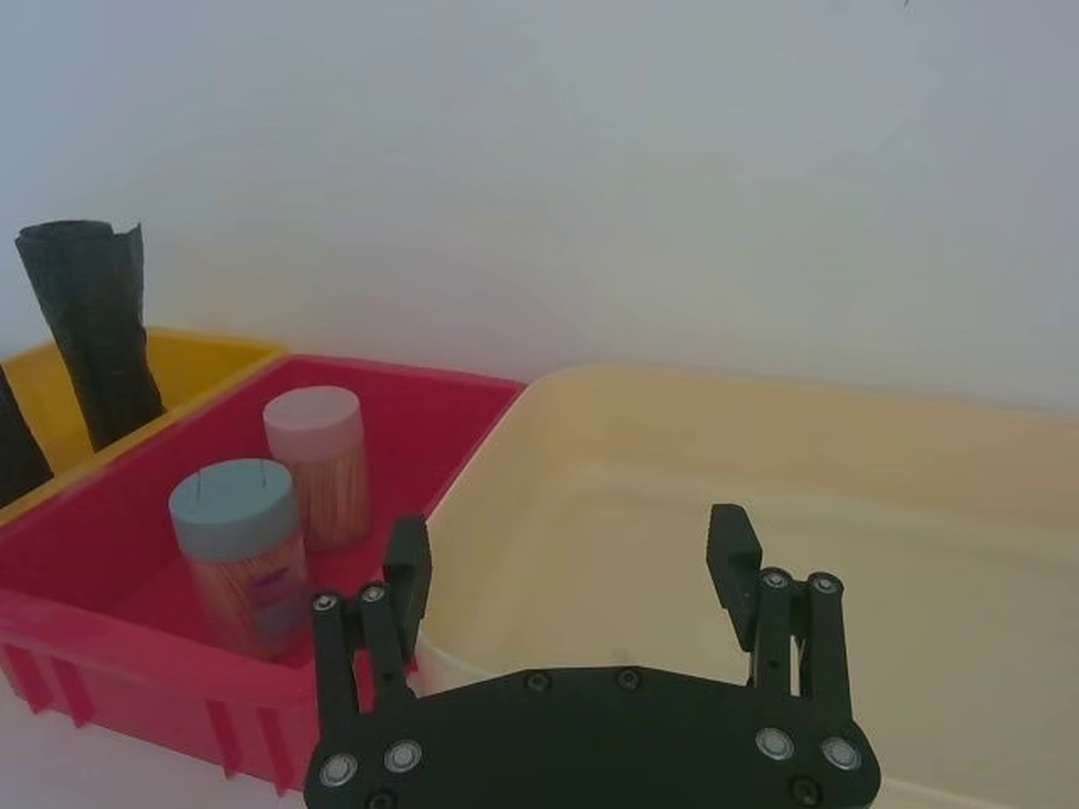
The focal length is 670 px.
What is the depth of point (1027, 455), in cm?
35.0
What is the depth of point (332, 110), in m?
0.407
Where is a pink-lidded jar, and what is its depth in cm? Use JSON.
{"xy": [312, 422], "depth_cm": 33.9}
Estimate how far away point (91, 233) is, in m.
0.360
